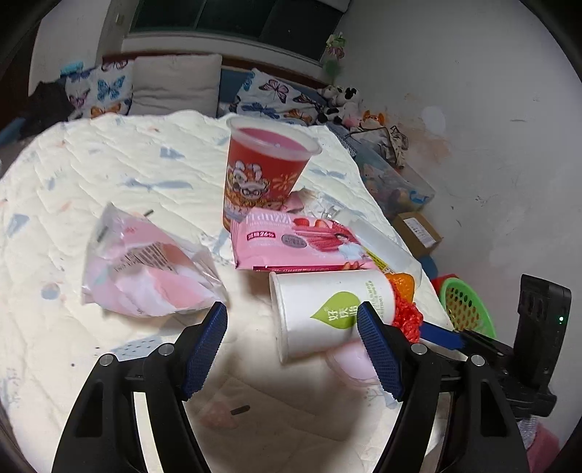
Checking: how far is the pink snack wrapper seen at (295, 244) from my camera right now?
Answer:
16.9 centimeters
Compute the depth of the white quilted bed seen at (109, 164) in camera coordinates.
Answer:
24.1 centimeters
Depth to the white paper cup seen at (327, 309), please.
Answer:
13.1 centimeters
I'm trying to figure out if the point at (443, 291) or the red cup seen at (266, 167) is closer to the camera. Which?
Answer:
the red cup seen at (266, 167)
